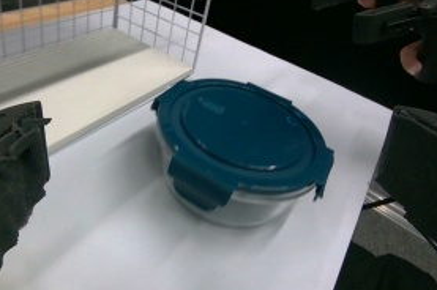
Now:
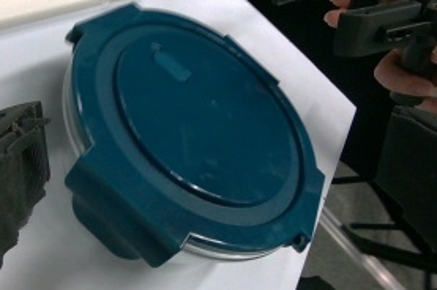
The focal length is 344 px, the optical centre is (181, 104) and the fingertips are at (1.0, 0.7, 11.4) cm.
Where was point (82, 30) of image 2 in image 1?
[159, 101]
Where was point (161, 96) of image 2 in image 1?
[210, 124]
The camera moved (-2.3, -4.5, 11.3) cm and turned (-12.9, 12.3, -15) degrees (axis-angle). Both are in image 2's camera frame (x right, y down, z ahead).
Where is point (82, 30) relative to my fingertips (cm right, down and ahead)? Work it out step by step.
Match in image 1: (159, 101)
Lens distortion: small
Corrected for the turn = (159, 101) rotated by (12.9, -12.3, 15) degrees = (94, 5)
Disparity in y = 5 - 30 = -25 px
Pixels from centre = 5 - 104 = -99 px
Depth = (focal length * move down - pixels from centre * move ahead) / disparity = (344 * (-4.5) - (-99) * 11.3) / (-25) = (-1548 - (-1118.7)) / (-25) = -429.3 / (-25) = 17.2 cm
Right of the camera = (x - centre x) * depth / focal length = (82 - 181) * 17.2 / 344 = -5.0 cm
Down from the camera = (y - centre y) * depth / focal length = (30 - 104) * 17.2 / 344 = -3.7 cm
From the fingertips = (right, down, depth) - fingertips = (-5.0, -3.7, 17.2) - (1.0, 0.7, 11.4) = (-6.0, -4.4, 5.8) cm
Is that point where the fingertips would close? no
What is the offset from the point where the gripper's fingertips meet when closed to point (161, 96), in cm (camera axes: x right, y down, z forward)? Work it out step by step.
Match in image 1: (210, 124)
Lens distortion: small
Corrected for the turn = (210, 124) rotated by (12.9, -12.3, 15) degrees = (140, 44)
Disparity in y = 44 - 96 = -52 px
Pixels from centre = 44 - 104 = -60 px
Depth = (focal length * move down - pixels from centre * move ahead) / disparity = (344 * (-4.5) - (-60) * 11.3) / (-52) = (-1548 - (-678)) / (-52) = -870 / (-52) = 16.7 cm
Right of the camera = (x - centre x) * depth / focal length = (161 - 181) * 16.7 / 344 = -1.0 cm
Down from the camera = (y - centre y) * depth / focal length = (96 - 104) * 16.7 / 344 = -0.4 cm
From the fingertips = (right, down, depth) - fingertips = (-1.0, -0.4, 16.7) - (1.0, 0.7, 11.4) = (-2.0, -1.1, 5.3) cm
Is that point where the fingertips would close? no
